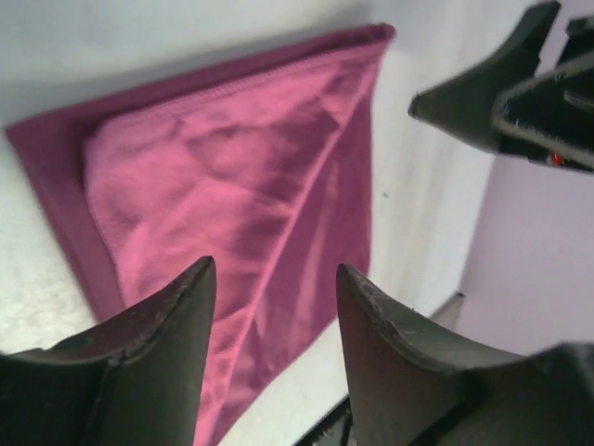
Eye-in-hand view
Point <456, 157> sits twenty inches from the camera.
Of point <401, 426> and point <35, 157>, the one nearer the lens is point <401, 426>.
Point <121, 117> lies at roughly six inches from the camera.
